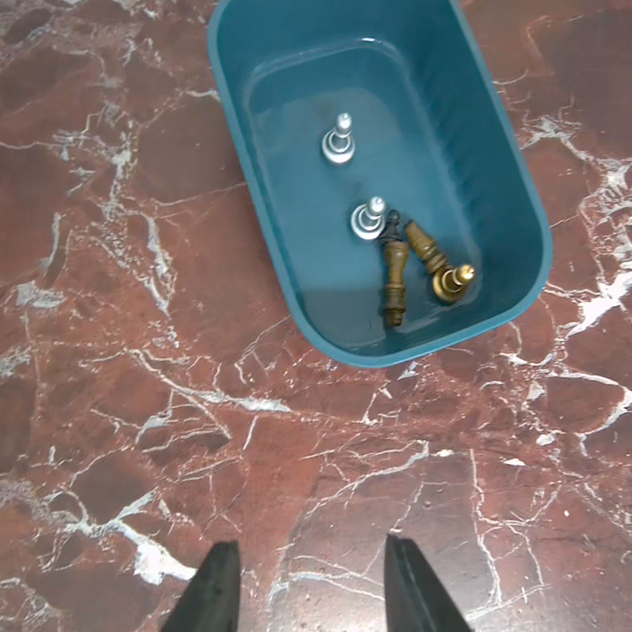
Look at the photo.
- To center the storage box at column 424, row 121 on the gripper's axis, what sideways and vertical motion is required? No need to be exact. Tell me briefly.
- Move the gripper 0.09m right and 0.06m up.
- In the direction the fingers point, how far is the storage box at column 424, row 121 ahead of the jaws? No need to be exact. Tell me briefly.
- Roughly 0.30m.
